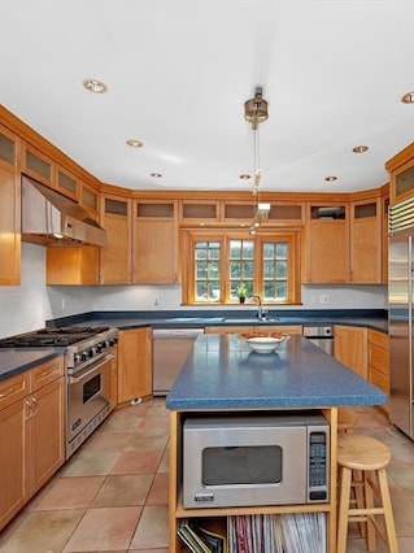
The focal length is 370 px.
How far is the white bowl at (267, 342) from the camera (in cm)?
234.0
